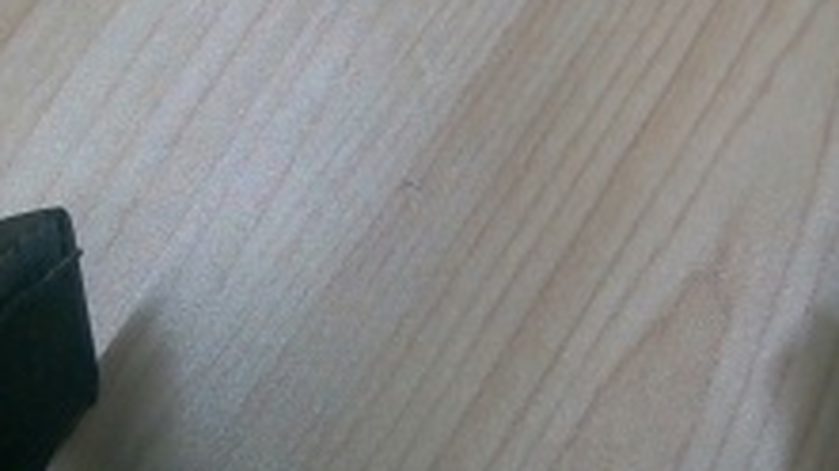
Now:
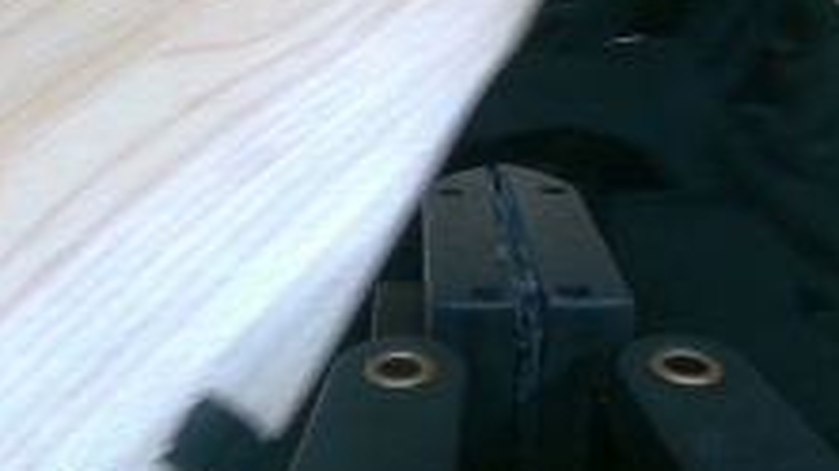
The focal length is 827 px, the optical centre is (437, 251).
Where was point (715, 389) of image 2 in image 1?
on the gripper
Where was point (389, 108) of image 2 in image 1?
out of view
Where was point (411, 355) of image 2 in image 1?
on the gripper
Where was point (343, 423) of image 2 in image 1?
on the gripper
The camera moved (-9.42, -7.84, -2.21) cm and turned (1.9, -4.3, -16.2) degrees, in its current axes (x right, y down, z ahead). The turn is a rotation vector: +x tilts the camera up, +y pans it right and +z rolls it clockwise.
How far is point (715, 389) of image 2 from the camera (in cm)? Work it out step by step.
In image 1: it moves with the camera, so can't triangulate
Estimated depth: about 7.3 cm
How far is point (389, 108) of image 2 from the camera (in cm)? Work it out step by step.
In image 1: out of view, so can't triangulate
Estimated depth: about 17.0 cm
